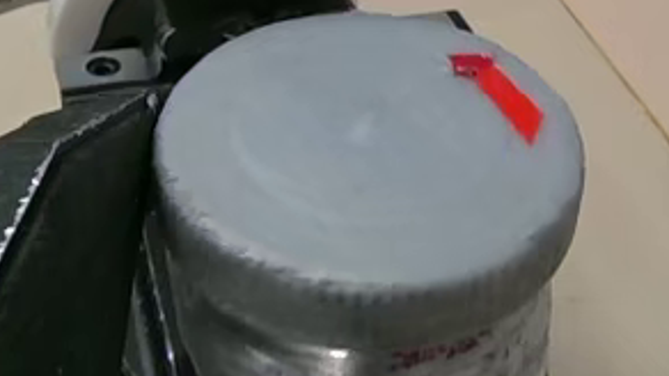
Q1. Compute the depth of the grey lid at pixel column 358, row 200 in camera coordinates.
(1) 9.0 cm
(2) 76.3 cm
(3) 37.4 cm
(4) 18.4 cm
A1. (1) 9.0 cm

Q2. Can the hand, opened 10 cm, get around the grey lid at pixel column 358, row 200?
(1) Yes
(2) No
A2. (1) Yes

